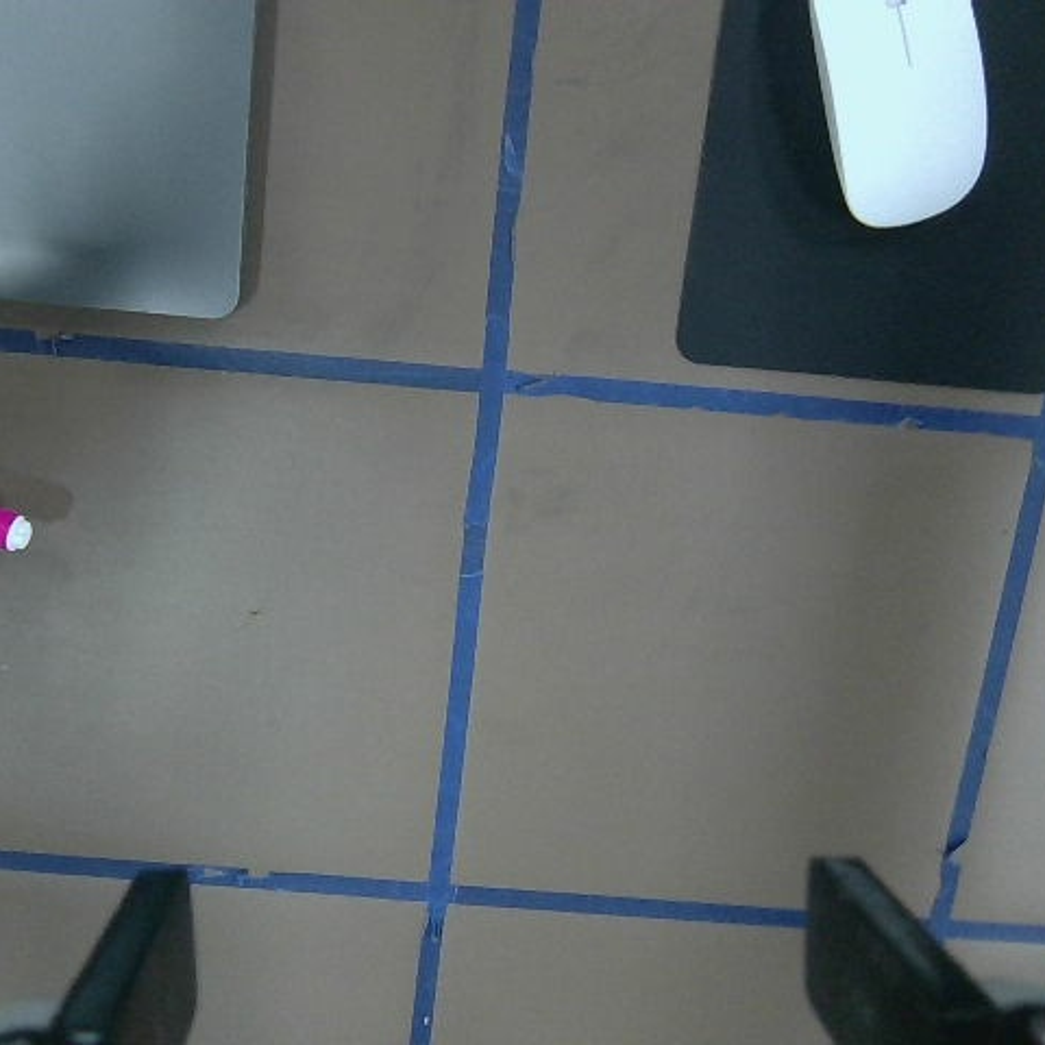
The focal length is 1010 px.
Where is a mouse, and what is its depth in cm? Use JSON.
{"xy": [898, 99], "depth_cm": 37.8}
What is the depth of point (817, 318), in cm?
41.8
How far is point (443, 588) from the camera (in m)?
0.442
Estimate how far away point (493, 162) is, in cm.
40.4
